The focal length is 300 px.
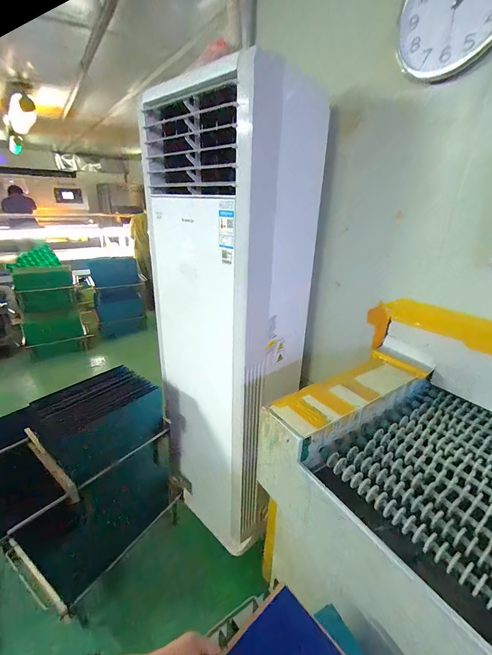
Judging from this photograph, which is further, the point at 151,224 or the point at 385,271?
the point at 151,224

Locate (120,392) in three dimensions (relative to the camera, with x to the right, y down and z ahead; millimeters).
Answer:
(-549, 284, 1328)

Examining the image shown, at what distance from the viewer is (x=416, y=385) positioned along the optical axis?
1011mm

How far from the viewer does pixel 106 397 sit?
1318 millimetres

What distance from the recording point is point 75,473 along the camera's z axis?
4.296ft

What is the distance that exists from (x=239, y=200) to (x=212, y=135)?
25.0 centimetres

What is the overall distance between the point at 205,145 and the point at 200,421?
125.9 centimetres

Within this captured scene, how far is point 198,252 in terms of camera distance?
116.0cm

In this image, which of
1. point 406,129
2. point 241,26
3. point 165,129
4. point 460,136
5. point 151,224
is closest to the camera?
point 460,136

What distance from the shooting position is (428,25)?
81.1 centimetres

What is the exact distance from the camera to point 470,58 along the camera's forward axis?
2.461 feet

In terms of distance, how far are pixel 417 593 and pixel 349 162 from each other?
1175 millimetres

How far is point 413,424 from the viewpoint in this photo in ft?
2.809

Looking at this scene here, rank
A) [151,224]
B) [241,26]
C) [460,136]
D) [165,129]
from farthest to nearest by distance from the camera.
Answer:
[241,26], [151,224], [165,129], [460,136]

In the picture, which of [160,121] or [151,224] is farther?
[151,224]

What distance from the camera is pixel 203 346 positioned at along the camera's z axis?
150.7 cm

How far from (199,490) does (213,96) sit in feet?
5.556

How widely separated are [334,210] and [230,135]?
0.456m

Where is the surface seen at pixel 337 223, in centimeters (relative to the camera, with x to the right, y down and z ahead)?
(33.7, -38.1, 111.7)

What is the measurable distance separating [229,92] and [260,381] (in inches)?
37.67

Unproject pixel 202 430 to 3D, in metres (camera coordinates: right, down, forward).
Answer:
(-0.230, 0.545, 1.602)

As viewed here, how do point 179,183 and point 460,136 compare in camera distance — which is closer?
point 460,136

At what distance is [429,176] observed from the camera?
901mm
